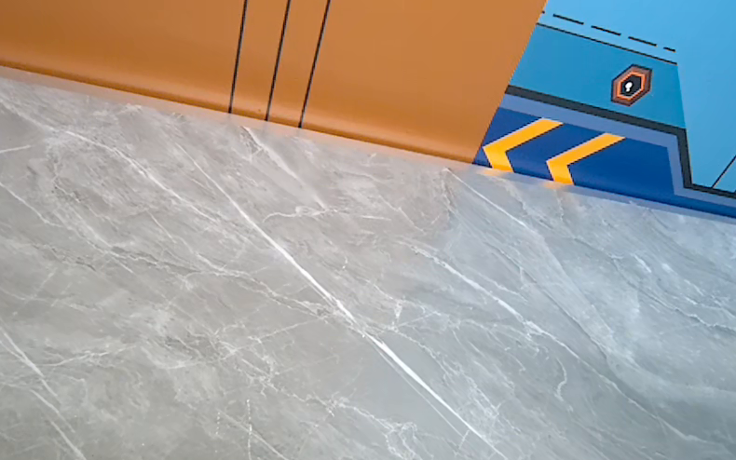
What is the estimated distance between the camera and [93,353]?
40.0 centimetres

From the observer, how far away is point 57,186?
1.617 ft

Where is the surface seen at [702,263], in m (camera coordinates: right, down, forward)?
(0.376, 0.037, 0.694)

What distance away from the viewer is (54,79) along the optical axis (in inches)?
22.89

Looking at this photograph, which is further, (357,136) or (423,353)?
(357,136)

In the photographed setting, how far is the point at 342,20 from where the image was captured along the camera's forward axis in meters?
0.612

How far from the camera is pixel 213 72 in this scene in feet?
2.073

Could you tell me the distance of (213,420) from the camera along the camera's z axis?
0.391 metres

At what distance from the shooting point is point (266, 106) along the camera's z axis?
0.661 meters

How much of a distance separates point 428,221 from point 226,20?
0.256 metres

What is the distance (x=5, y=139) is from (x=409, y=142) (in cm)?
38.4

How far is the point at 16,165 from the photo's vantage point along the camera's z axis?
495 millimetres

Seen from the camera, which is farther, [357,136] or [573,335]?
[357,136]

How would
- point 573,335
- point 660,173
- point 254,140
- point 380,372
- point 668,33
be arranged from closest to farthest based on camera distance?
point 380,372, point 573,335, point 254,140, point 668,33, point 660,173

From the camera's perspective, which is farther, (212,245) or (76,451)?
(212,245)

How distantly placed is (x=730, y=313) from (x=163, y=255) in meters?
0.563

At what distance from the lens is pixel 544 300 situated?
56.8 cm

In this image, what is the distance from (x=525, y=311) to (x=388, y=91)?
0.853 feet

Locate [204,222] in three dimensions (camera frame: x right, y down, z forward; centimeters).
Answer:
(-13.2, -0.4, 51.1)

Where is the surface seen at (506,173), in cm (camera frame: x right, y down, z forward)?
(15.4, -5.6, 70.1)

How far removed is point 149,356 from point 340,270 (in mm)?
169

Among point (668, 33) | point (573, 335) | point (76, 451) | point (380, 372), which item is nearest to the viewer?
point (76, 451)

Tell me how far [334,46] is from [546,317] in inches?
12.41
